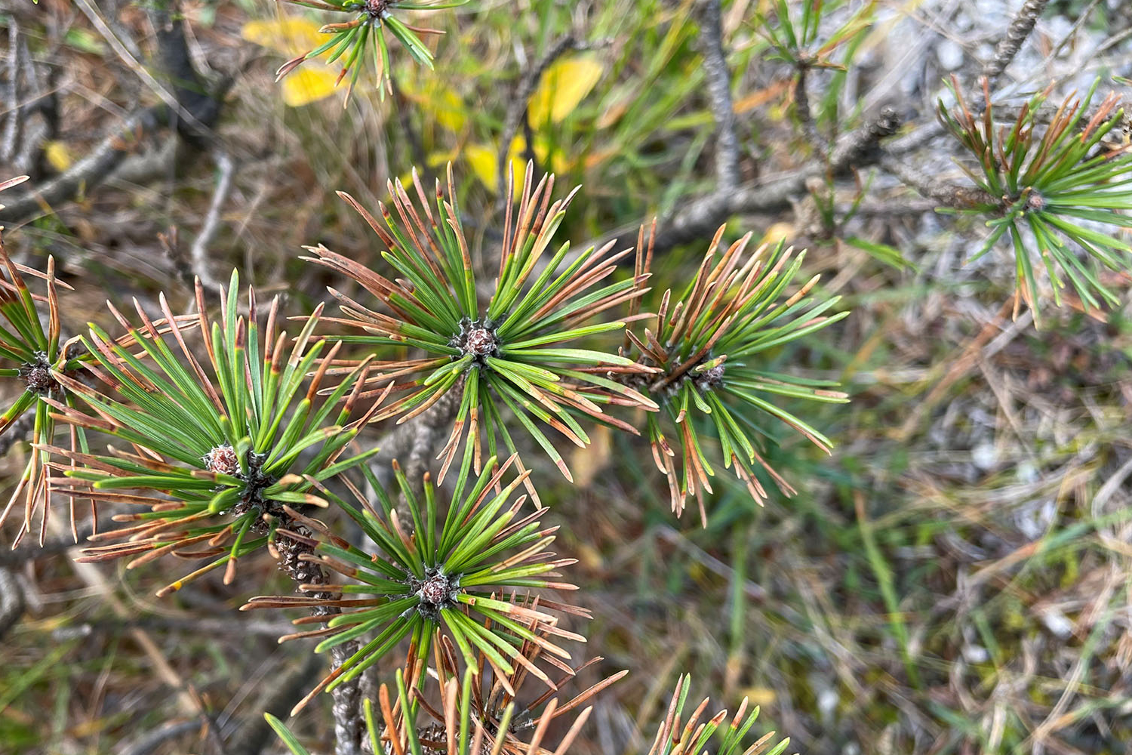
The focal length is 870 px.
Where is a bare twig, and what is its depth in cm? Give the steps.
Pixel: (767, 190)
Endpoints: (619, 246), (897, 128)
Size in pixels = sqrt((897 - 619)**2 + (246 - 128)**2) = 302 px
Actual size ~ 10.0 cm
Distance = focal length * actual size / size in pixels = 870 * 10.0 / 302 = 28.8 cm
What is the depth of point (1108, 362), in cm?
40.5
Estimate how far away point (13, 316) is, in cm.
17.4
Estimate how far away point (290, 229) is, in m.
0.36
